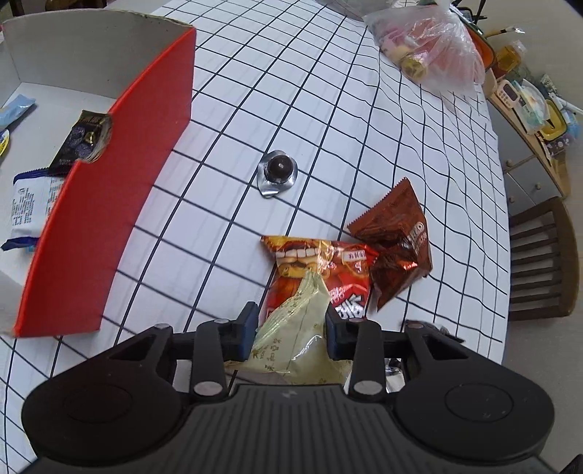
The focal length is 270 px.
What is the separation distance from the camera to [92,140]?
0.536 feet

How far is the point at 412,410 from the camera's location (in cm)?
4.9

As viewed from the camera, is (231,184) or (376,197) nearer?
(231,184)

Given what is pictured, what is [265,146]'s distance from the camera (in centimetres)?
24.9

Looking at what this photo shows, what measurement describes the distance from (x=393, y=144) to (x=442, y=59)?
0.223 meters

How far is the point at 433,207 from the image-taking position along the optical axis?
0.302 meters

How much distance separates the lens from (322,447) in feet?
0.139

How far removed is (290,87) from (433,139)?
0.223 m

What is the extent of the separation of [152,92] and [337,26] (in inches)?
16.22

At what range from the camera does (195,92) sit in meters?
0.240

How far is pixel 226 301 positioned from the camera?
20.2 centimetres

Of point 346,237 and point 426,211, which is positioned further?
point 426,211

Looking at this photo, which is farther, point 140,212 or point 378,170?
point 378,170

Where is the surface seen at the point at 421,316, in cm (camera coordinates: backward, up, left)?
(-25.5, -7.8, -13.9)

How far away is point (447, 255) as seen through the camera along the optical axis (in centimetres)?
28.9

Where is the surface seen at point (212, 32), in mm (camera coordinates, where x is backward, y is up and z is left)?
(-272, 279, 102)

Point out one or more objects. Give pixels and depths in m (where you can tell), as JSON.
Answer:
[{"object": "red chip bag", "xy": [328, 270], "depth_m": 0.202}, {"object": "foil-wrapped chocolate ball", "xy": [279, 171], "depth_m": 0.236}, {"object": "chair", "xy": [543, 263]}, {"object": "red box", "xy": [109, 204], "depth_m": 0.136}, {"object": "dark packet", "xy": [80, 139], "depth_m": 0.160}, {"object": "white-blue packet", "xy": [33, 197]}]

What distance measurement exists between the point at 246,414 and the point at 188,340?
0.047 meters
